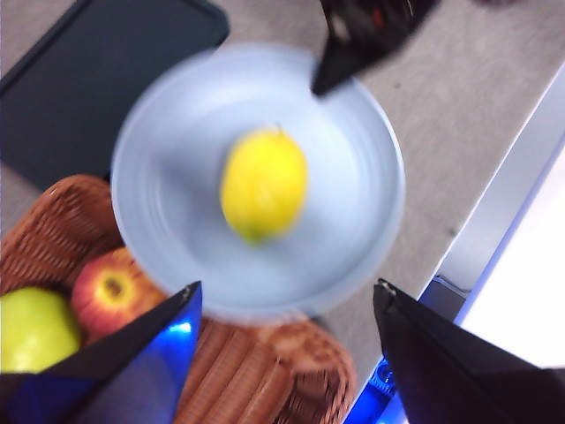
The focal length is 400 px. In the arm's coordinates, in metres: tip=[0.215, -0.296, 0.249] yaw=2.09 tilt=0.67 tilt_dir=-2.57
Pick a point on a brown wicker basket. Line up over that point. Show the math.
Brown wicker basket: at (289, 373)
Going straight down, the gripper lands at: (300, 321)
Error right in the image: about -0.013 m
Error up in the image: about -0.040 m
Image right, in the arm's axes = (cos(yaw), sin(yaw)) = (cos(2.09), sin(2.09)) = (-0.496, 0.868)
Image up, in the arm's axes = (-sin(yaw), cos(yaw)) = (-0.868, -0.496)
Move = error right * image right + error up * image up = -0.013 * (-0.496, 0.868) + (-0.040) * (-0.868, -0.496) = (0.041, 0.009) m
Goal = tip + move = (0.215, -0.296) + (0.041, 0.009) = (0.256, -0.287) m
Distance to move = sqrt(0.041^2 + 0.009^2) = 0.042 m
Lined up before moving (within 0.02 m)? 0.042 >= 0.02, so no
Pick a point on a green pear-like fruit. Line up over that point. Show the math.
Green pear-like fruit: at (40, 335)
Going straight down, the gripper lands at: (300, 321)
Error right in the image: about -0.193 m
Error up in the image: about -0.007 m
Image right, in the arm's axes = (cos(yaw), sin(yaw)) = (cos(2.09), sin(2.09)) = (-0.496, 0.868)
Image up, in the arm's axes = (-sin(yaw), cos(yaw)) = (-0.868, -0.496)
Move = error right * image right + error up * image up = -0.193 * (-0.496, 0.868) + (-0.007) * (-0.868, -0.496) = (0.102, -0.164) m
Goal = tip + move = (0.215, -0.296) + (0.102, -0.164) = (0.317, -0.460) m
Distance to move = sqrt(0.102^2 + (-0.164)^2) = 0.193 m
Lined up before moving (within 0.02 m)? 0.193 >= 0.02, so no
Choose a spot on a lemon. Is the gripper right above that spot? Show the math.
Lemon: at (266, 172)
Going straight down, the gripper lands at: (300, 321)
Error right in the image: about -0.018 m
Error up in the image: about 0.084 m
Image right, in the arm's axes = (cos(yaw), sin(yaw)) = (cos(2.09), sin(2.09)) = (-0.496, 0.868)
Image up, in the arm's axes = (-sin(yaw), cos(yaw)) = (-0.868, -0.496)
Move = error right * image right + error up * image up = -0.018 * (-0.496, 0.868) + 0.084 * (-0.868, -0.496) = (-0.064, -0.057) m
Goal = tip + move = (0.215, -0.296) + (-0.064, -0.057) = (0.151, -0.353) m
Distance to move = sqrt((-0.064)^2 + (-0.057)^2) = 0.086 m
Lined up (within 0.02 m)? 0.086 >= 0.02, so no
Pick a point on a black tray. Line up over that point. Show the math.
Black tray: at (67, 96)
Going straight down, the gripper lands at: (300, 321)
Error right in the image: about -0.241 m
Error up in the image: about 0.232 m
Image right, in the arm's axes = (cos(yaw), sin(yaw)) = (cos(2.09), sin(2.09)) = (-0.496, 0.868)
Image up, in the arm's axes = (-sin(yaw), cos(yaw)) = (-0.868, -0.496)
Move = error right * image right + error up * image up = -0.241 * (-0.496, 0.868) + 0.232 * (-0.868, -0.496) = (-0.082, -0.324) m
Goal = tip + move = (0.215, -0.296) + (-0.082, -0.324) = (0.133, -0.620) m
Distance to move = sqrt((-0.082)^2 + (-0.324)^2) = 0.334 m
Lined up before moving (within 0.02 m)? 0.334 >= 0.02, so no
